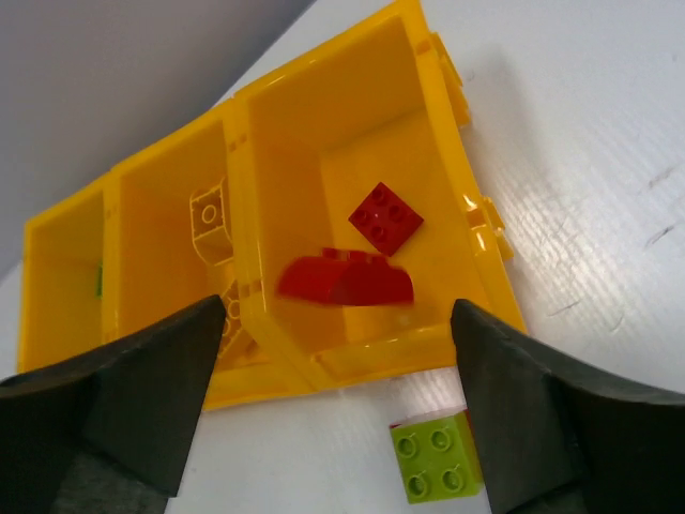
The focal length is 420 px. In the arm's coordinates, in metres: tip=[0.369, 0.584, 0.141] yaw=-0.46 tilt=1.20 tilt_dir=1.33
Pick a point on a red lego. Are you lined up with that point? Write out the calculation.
Red lego: at (383, 218)
Where the gripper would land if lowered straight down: (409, 325)
Gap right in the picture ≈ -0.021 m
Gap up in the picture ≈ 0.065 m
Picture right, in the arm's axes = (cos(yaw), sin(yaw)) = (cos(-0.46), sin(-0.46)) = (0.896, -0.444)
Picture up, in the arm's axes = (-sin(yaw), cos(yaw)) = (0.444, 0.896)
Move = gap right × picture right + gap up × picture up = -0.021 × (0.896, -0.444) + 0.065 × (0.444, 0.896) = (0.010, 0.068) m
New position = tip + move = (0.369, 0.584) + (0.010, 0.068) = (0.379, 0.652) m
Distance to move = √(0.010² + 0.068²) = 0.069 m
Lined up (within 0.02 m)? 0.069 ≥ 0.02, so no
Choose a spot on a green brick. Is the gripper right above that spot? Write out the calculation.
Green brick: at (436, 449)
Where the gripper would land if lowered straight down: (409, 325)
Gap right in the picture ≈ 0.016 m
Gap up in the picture ≈ -0.053 m
Picture right, in the arm's axes = (cos(yaw), sin(yaw)) = (cos(-0.46), sin(-0.46)) = (0.896, -0.444)
Picture up, in the arm's axes = (-sin(yaw), cos(yaw)) = (0.444, 0.896)
Move = gap right × picture right + gap up × picture up = 0.016 × (0.896, -0.444) + (-0.053) × (0.444, 0.896) = (-0.009, -0.055) m
New position = tip + move = (0.369, 0.584) + (-0.009, -0.055) = (0.360, 0.529) m
Distance to move = √((-0.009)² + (-0.055)²) = 0.056 m
Lined up (within 0.02 m)? 0.056 ≥ 0.02, so no
